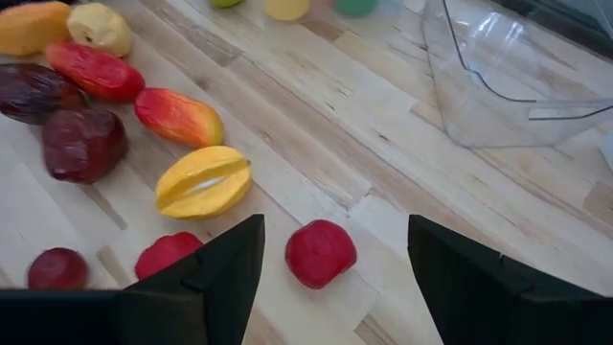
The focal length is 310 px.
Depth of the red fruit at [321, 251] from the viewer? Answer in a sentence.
The camera is 10.7 inches from the red fruit at [321, 251].
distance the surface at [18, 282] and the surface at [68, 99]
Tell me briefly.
Roughly 8.4 inches in a straight line.
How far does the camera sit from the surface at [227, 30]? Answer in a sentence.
It's roughly 18.2 inches from the lens.
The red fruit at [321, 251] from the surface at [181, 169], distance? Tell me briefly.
About 6.6 inches.
